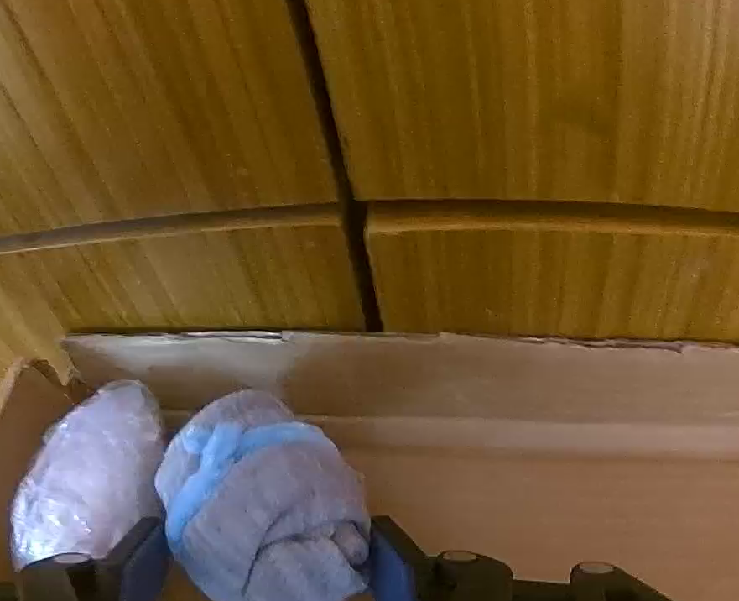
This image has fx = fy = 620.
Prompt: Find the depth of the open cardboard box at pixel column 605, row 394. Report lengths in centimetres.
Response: About 18.6 centimetres from the camera.

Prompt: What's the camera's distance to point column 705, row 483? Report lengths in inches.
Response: Roughly 7.1 inches from the viewpoint.

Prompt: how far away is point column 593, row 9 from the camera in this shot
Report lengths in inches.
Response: 4.4 inches from the camera.

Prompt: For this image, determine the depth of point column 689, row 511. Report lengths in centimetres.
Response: Estimated at 17.6 centimetres.

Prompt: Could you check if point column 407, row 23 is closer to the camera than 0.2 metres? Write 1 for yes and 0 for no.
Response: 1

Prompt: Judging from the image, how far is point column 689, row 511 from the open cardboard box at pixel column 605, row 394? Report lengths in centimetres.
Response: Just about 4.8 centimetres.

